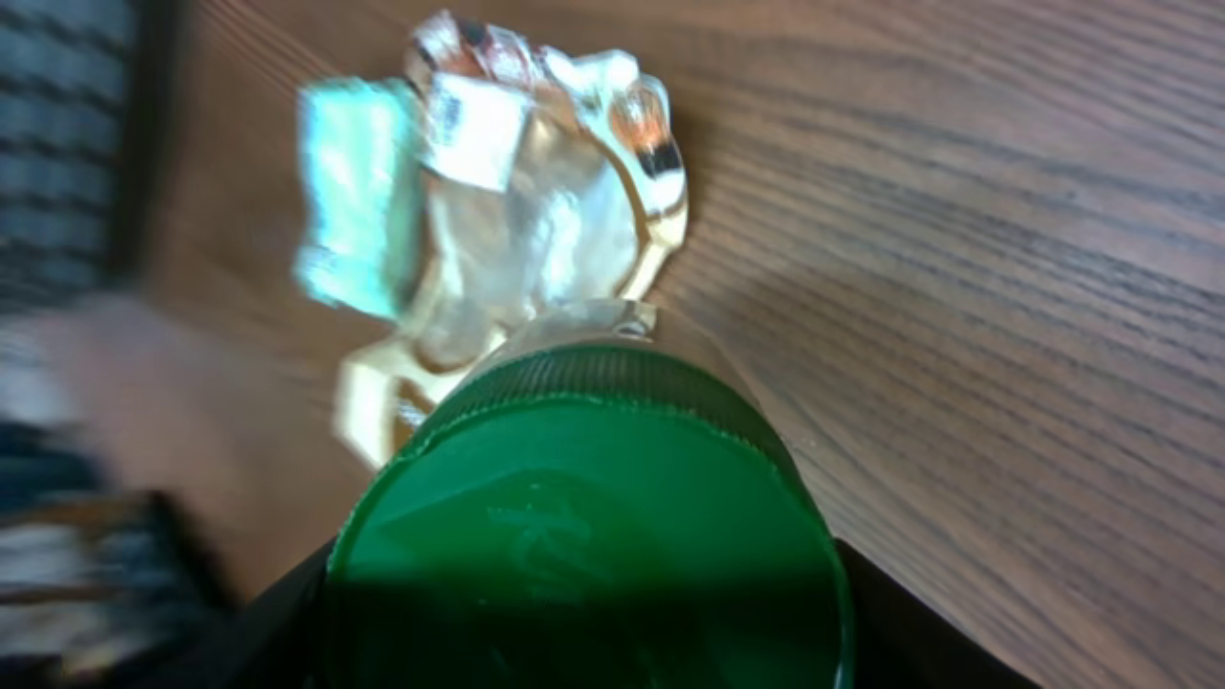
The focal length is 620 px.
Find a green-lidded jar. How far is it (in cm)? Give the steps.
Pixel: (584, 544)
Edge pixels: (366, 494), (806, 494)
Apparent span = 806 - 366 = 440 px
True span: about 5.0 cm
Depth = focal length * true span / apparent span = 620 * 5.0 / 440 = 7.0 cm
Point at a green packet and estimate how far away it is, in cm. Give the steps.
Pixel: (358, 255)
Edge pixels: (357, 308), (362, 80)
Apparent span = sqrt((362 - 357)^2 + (308 - 80)^2) = 228 px
True span: about 11.5 cm
Depth = focal length * true span / apparent span = 620 * 11.5 / 228 = 31.3 cm
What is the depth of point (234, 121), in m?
0.41
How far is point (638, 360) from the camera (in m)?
0.09
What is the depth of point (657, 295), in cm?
25.9
